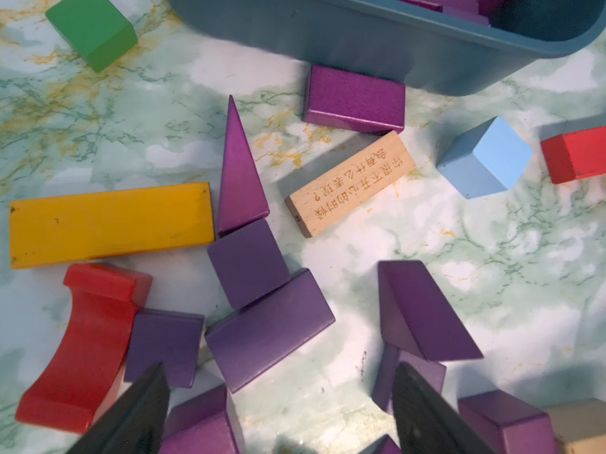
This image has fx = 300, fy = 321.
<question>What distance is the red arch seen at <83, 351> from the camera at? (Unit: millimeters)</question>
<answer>128</answer>
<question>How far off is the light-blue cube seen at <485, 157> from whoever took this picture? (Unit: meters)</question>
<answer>0.176</answer>
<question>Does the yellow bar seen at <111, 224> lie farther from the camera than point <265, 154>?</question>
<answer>nope</answer>
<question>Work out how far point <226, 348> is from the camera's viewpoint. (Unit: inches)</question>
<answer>5.7</answer>
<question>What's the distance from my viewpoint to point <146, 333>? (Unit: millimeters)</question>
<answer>135</answer>
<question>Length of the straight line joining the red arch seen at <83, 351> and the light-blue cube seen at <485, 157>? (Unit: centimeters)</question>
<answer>22.3</answer>
